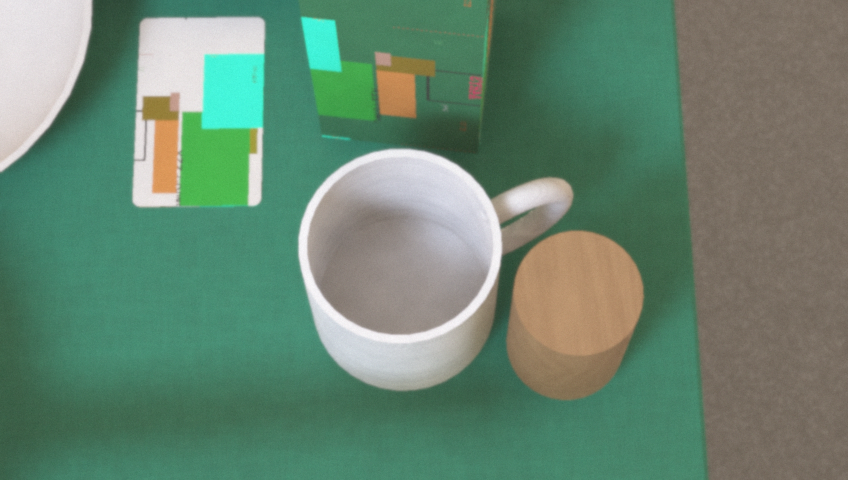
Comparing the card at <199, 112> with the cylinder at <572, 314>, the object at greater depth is the card.
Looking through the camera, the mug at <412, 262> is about 77 cm away.
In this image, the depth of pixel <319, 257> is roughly 74 cm.
